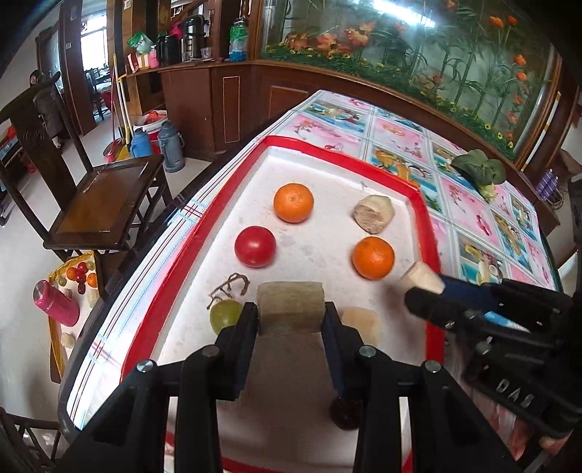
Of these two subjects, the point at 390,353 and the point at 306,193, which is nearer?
the point at 390,353

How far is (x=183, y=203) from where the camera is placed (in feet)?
0.638

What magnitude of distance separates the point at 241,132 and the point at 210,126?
0.219m

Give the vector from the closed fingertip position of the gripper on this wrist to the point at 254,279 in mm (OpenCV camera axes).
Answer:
(-25, -13, 37)

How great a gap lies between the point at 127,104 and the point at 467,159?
213.3 cm

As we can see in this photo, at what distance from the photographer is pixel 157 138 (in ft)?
3.775

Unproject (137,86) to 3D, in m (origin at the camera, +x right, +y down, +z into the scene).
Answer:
(-1.164, -1.278, 1.076)

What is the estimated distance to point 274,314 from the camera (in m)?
0.100

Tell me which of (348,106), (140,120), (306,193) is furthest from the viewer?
(140,120)

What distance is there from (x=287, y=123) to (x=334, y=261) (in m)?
0.255

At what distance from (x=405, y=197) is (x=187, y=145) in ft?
5.152

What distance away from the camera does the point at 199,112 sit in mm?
1127

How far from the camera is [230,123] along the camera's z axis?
1236 millimetres

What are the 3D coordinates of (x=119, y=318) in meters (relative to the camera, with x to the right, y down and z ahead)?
(-0.126, 0.050, 0.127)

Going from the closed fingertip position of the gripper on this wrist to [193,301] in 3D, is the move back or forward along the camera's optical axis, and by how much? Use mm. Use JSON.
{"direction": "forward", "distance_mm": 20}

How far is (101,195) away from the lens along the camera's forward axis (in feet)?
1.786

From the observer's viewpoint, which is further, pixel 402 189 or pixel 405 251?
pixel 402 189

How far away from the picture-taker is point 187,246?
147 millimetres

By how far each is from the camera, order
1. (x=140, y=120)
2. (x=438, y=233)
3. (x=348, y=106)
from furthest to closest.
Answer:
(x=140, y=120), (x=348, y=106), (x=438, y=233)

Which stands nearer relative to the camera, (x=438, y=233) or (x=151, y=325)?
(x=151, y=325)

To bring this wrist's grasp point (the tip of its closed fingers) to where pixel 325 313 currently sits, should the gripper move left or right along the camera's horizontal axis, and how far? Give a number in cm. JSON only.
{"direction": "right", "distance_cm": 1.8}

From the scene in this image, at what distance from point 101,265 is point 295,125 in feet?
1.819

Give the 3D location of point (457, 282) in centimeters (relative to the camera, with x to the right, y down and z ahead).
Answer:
(11.4, 2.2, 11.9)

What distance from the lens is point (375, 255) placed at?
0.163 meters

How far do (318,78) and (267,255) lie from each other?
120.4 cm

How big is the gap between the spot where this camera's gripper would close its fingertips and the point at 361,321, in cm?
4.9

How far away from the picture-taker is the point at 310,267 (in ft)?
0.592
